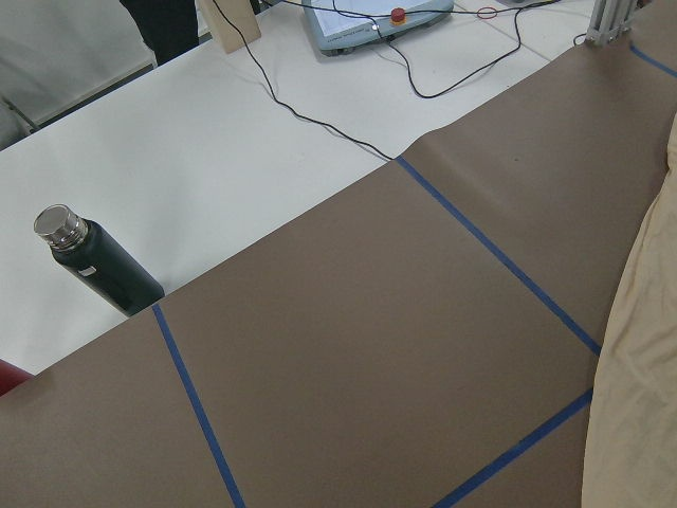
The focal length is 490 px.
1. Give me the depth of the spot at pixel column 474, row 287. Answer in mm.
587 mm
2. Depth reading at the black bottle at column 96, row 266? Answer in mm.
638 mm
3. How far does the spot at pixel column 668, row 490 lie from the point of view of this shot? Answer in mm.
442 mm
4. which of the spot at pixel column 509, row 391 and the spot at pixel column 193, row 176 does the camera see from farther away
the spot at pixel column 193, row 176
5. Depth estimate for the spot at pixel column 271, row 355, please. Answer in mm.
590 mm
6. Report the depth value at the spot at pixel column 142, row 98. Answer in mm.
1094 mm
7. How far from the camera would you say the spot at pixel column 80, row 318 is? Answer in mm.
796 mm
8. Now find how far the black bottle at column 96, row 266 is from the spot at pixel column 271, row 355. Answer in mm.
260 mm
